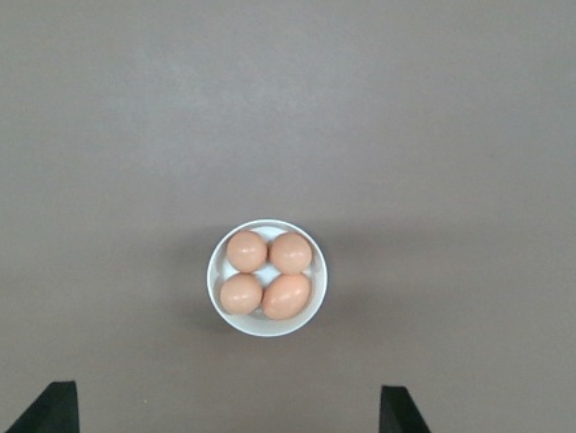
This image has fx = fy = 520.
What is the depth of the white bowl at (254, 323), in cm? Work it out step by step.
Real size ≈ 12.1 cm
Edges: (207, 278), (327, 278)
Size in the image = 327 − 207 = 120 px
Distance from the camera = focal length × real size ÷ size in the image = 520 × 12.1 ÷ 120 = 52.4 cm
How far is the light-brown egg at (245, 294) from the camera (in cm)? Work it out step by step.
Real size ≈ 4.1 cm
Edges: (220, 294), (262, 294)
Size in the image = 262 − 220 = 42 px
Distance from the camera = focal length × real size ÷ size in the image = 520 × 4.1 ÷ 42 = 50.8 cm
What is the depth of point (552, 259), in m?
0.565
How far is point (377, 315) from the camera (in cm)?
56.8
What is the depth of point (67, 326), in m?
0.562
